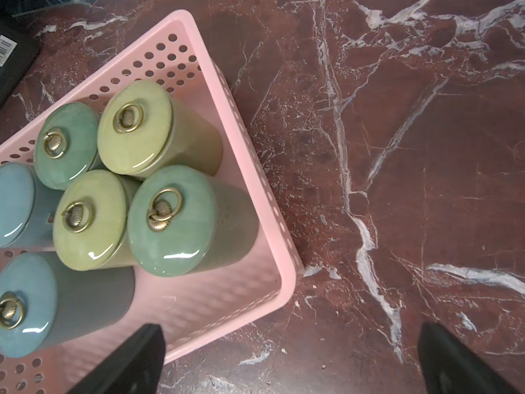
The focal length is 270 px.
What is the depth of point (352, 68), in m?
0.280
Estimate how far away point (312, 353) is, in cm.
24.2
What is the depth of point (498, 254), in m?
0.216
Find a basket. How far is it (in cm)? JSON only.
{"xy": [1, 391], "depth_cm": 27.4}
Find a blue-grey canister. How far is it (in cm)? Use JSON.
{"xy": [49, 302], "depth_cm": 23.2}
